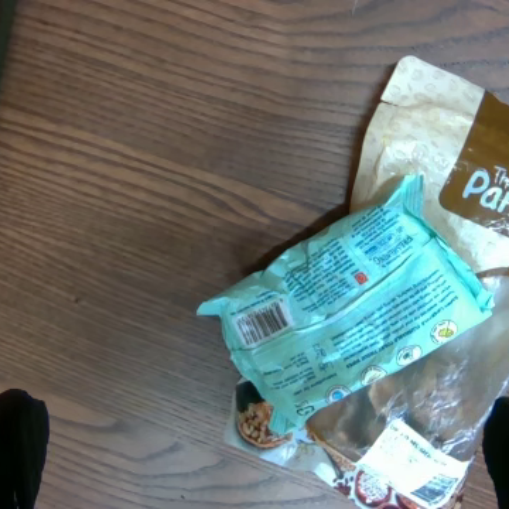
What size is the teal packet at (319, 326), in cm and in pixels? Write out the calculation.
True span ≈ 11.4 cm
Edge pixels: (243, 374), (447, 247)
Span in pixels = sqrt((447 - 243)^2 + (374 - 247)^2) = 240 px
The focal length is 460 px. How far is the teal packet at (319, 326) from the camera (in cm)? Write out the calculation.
Distance = focal length * true span / span in pixels = 460 * 11.4 / 240 = 21.9 cm
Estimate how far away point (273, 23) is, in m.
0.243
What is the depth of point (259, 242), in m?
0.260
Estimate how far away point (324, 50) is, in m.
0.242
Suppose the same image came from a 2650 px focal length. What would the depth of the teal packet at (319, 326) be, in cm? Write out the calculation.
Distance = focal length * true span / span in pixels = 2650 * 11.4 / 240 = 125.9 cm
